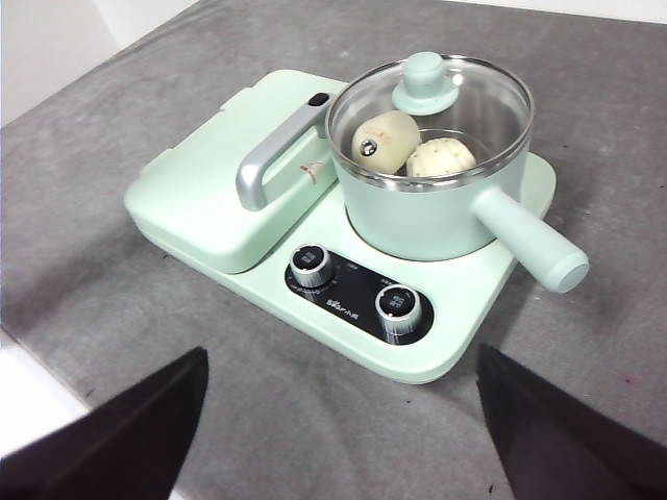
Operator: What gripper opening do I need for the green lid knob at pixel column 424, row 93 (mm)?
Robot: 40mm
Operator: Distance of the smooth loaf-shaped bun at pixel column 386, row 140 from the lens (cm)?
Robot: 37.2cm
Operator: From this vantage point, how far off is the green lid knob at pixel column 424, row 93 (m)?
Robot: 0.334m
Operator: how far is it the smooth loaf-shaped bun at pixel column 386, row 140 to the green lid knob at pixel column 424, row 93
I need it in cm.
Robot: 5.1cm
